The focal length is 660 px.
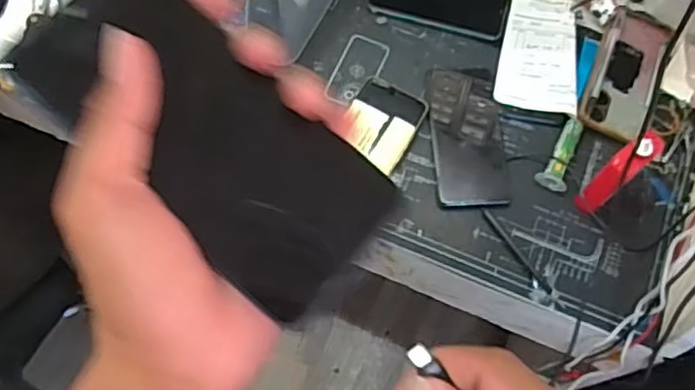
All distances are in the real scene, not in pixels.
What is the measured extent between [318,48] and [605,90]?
0.316 metres

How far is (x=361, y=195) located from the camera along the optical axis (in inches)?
10.77

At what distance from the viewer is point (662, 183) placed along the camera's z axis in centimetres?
68.2

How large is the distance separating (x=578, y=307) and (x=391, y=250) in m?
0.189

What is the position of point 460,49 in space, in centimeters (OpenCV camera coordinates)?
(12.8, -16.3, 73.2)

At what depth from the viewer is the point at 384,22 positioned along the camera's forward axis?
0.745 meters

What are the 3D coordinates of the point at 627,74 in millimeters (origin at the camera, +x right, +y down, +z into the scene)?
(309, -134, 714)

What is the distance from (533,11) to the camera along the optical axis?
736mm

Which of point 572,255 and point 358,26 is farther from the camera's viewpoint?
point 358,26

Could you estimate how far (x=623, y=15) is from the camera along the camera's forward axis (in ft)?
2.360

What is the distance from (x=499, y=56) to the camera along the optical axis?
723mm

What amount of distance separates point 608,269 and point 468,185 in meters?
0.161

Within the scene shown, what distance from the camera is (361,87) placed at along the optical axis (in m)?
0.712

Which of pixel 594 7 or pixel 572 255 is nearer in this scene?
pixel 572 255

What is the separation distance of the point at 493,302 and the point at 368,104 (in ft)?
0.806

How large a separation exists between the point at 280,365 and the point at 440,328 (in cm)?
33.2

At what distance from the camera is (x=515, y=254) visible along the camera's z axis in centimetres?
65.1

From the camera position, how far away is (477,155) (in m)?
0.677

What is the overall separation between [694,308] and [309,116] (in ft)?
1.450

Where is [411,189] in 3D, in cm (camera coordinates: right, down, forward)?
(6.6, -0.6, 67.4)

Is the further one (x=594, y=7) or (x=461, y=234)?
(x=594, y=7)
